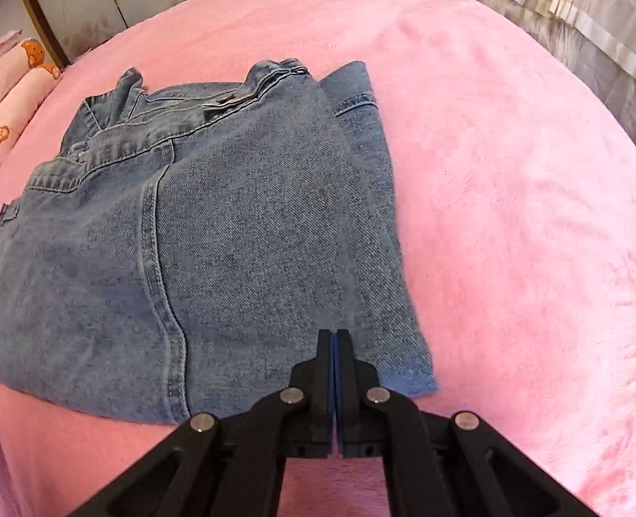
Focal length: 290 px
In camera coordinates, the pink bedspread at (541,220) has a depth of 11.7 cm.
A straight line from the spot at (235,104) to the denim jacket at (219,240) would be 12.5 cm long.
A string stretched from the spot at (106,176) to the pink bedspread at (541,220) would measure 30.9 cm.
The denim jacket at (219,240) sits 13.6 cm from the camera.
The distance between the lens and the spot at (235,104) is 19.3 cm.
